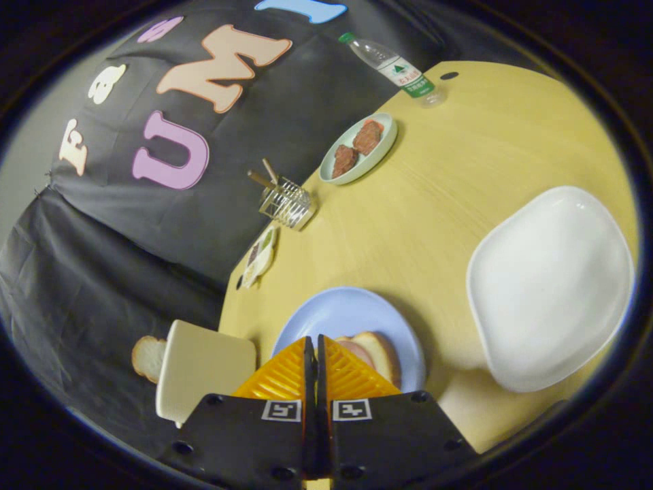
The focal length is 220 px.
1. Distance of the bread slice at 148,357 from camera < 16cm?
No.
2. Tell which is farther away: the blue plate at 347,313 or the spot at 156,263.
My answer is the spot at 156,263.
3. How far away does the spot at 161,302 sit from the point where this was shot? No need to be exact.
About 68cm.
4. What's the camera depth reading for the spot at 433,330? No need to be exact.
It's roughly 16cm from the lens.
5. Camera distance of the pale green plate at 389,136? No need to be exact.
Looks like 32cm.
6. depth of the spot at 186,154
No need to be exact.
The spot at 186,154 sits about 59cm away.
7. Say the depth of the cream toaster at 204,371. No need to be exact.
Roughly 24cm.
